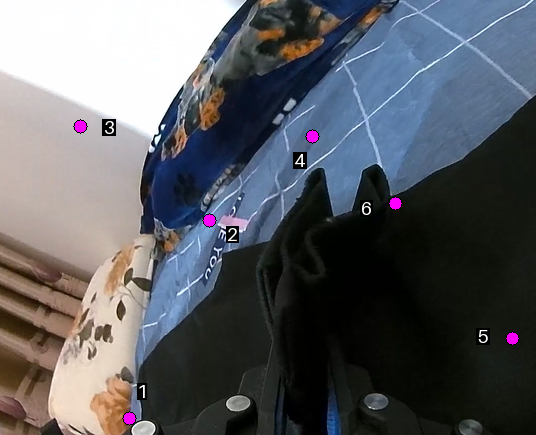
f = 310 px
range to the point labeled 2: 0.526 m.
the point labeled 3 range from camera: 0.673 m.
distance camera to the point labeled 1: 0.546 m.
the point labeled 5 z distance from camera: 0.090 m.
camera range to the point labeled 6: 0.181 m.
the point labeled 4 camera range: 0.343 m.
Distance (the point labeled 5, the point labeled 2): 0.481 m.
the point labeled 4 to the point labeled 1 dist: 0.680 m.
